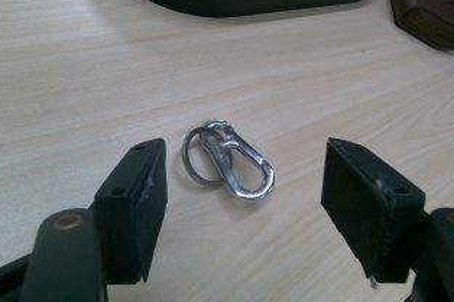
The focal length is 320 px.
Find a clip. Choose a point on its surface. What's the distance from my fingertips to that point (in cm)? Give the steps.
Where the fingertips would meet: at (242, 162), depth ≈ 11.4 cm
Clip: at (232, 159), depth ≈ 16.6 cm
Ahead = object depth - fingertip depth = 16.6 - 11.4 = 5.2 cm
Right of the fingertips ≈ -0.1 cm
Down from the fingertips ≈ 0.2 cm
Total distance = √(ahead² + right² + down²) = √(5.2² + (-0.1)² + 0.2²) = 5.2 cm
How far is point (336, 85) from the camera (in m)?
0.227
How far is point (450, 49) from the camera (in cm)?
31.0
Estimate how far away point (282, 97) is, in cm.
20.2
